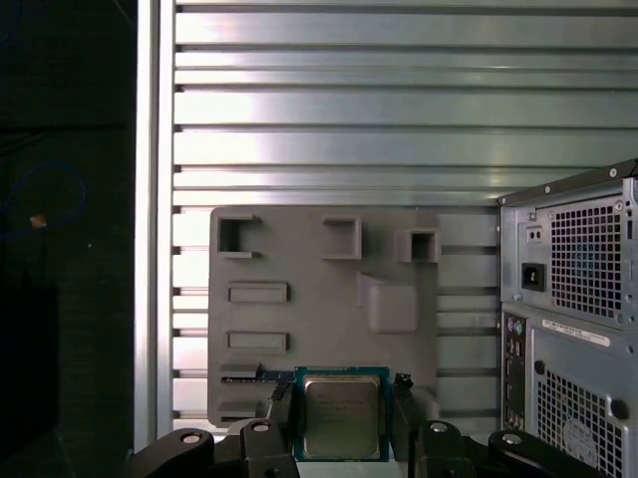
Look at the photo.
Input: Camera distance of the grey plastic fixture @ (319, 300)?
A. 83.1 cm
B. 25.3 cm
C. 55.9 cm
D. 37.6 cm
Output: D
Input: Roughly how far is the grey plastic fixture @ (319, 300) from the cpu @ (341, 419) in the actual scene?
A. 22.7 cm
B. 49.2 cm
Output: A
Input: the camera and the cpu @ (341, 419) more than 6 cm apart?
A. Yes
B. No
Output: A
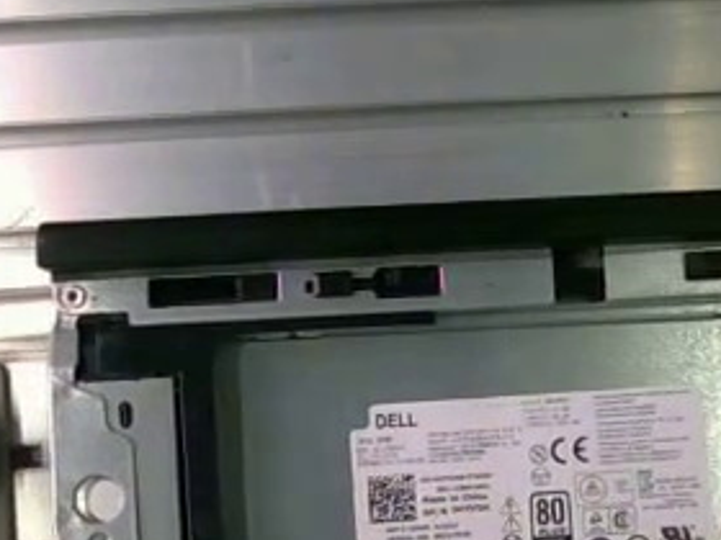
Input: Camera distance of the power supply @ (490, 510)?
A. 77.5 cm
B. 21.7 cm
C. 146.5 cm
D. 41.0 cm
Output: B
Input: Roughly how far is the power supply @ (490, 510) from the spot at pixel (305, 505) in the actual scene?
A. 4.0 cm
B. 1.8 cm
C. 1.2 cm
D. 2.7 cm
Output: A
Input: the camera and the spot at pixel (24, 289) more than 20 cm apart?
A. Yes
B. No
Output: A
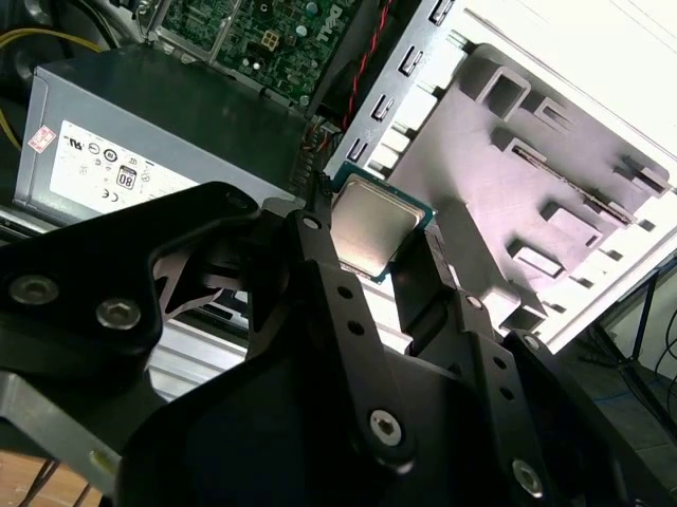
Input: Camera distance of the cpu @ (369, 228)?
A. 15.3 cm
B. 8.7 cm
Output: A
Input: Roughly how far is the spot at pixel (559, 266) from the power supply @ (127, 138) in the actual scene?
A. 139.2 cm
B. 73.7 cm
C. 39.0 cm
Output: C
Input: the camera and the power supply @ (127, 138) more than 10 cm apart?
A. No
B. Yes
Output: B
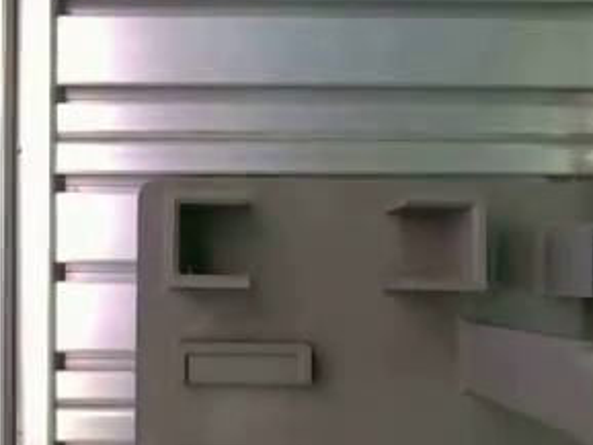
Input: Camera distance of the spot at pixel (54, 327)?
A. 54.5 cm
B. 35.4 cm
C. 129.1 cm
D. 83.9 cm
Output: B
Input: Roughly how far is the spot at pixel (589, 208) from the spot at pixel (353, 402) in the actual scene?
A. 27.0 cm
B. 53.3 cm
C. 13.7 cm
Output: C
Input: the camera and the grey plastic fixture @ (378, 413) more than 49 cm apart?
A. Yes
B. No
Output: B
